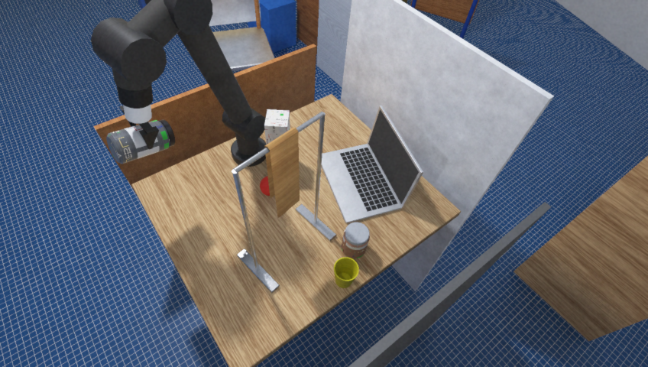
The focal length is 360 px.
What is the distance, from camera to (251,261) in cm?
106.8

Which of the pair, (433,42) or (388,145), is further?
(388,145)

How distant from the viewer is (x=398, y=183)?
47.37 inches

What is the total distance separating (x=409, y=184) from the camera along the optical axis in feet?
3.744

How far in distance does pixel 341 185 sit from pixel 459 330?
110.0 cm

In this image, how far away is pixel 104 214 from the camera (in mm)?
2093

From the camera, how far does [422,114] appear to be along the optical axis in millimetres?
1257

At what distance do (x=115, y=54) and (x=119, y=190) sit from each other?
1.738 m

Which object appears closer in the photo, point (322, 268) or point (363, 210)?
point (322, 268)

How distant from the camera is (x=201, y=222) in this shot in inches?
45.36

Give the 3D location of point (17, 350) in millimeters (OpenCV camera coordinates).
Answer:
(-1394, 759, 1652)

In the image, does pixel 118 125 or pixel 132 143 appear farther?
pixel 118 125

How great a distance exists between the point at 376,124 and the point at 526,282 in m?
1.362

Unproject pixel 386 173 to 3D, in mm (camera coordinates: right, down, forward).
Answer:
(218, -33, 1272)

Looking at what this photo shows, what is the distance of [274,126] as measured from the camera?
1.114m

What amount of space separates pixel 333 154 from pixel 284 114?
0.271 meters

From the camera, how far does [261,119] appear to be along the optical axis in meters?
1.180

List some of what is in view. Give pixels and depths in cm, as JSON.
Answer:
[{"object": "laptop", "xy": [372, 173], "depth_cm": 129.1}, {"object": "cup", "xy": [345, 271], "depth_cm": 106.6}, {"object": "jar", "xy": [136, 144], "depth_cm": 88.2}]
